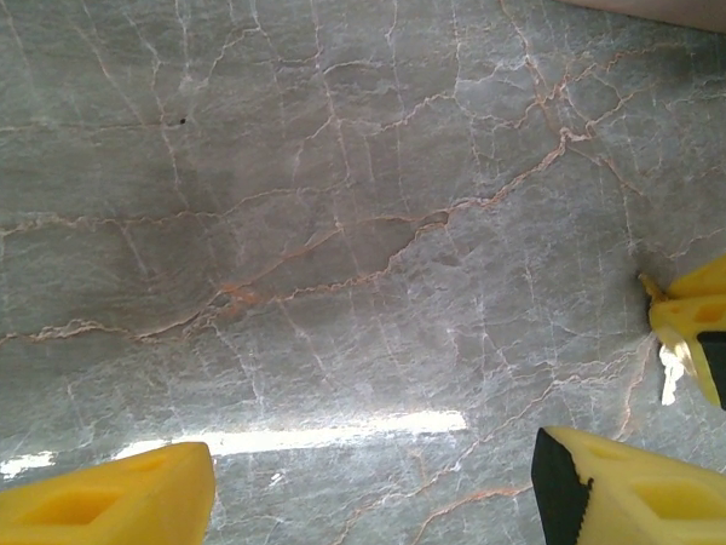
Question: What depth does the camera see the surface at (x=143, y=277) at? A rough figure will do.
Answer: Roughly 12 centimeters.

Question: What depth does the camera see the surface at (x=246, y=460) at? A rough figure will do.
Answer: Roughly 14 centimeters.

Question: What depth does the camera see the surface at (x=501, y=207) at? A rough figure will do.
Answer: Roughly 16 centimeters.

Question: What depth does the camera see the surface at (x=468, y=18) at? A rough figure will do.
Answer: Roughly 15 centimeters.

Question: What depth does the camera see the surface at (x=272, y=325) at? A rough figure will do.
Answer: Roughly 14 centimeters.

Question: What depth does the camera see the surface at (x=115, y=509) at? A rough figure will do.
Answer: Roughly 7 centimeters.

